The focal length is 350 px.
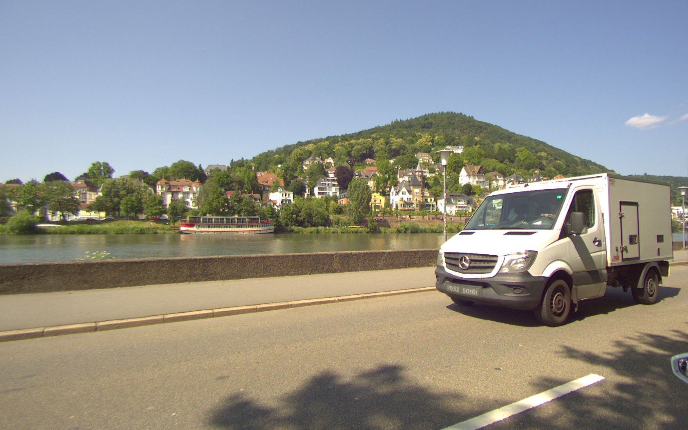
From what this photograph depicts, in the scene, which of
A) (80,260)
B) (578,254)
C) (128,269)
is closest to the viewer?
(578,254)

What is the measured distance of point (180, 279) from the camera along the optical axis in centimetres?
844

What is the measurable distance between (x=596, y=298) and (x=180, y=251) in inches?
381

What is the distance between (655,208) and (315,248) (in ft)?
26.4

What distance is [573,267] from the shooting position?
566 cm

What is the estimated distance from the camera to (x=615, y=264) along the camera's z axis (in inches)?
254

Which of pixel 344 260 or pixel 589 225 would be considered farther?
pixel 344 260

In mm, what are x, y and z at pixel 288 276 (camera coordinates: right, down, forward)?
(-1520, 1473, 9184)

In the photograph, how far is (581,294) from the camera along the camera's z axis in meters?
5.78

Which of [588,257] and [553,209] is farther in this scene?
[553,209]

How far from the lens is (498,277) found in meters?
6.10

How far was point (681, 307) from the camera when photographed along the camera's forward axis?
21.1 ft

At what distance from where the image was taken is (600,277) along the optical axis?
6.05m

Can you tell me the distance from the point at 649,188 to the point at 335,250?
24.5ft

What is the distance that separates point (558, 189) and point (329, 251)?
19.9ft

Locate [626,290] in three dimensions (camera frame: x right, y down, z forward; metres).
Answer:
(6.48, 1.61, 8.16)

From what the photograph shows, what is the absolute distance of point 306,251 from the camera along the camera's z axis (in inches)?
398

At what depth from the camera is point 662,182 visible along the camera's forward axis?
296 inches

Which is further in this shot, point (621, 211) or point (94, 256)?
point (94, 256)

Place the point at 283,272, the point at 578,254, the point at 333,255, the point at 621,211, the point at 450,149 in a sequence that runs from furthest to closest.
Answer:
the point at 450,149 → the point at 333,255 → the point at 283,272 → the point at 621,211 → the point at 578,254

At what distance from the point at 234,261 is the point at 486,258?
6.06 metres

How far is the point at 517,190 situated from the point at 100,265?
9218 mm

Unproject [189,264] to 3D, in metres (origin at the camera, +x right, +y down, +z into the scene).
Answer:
(-3.80, 1.08, 8.52)
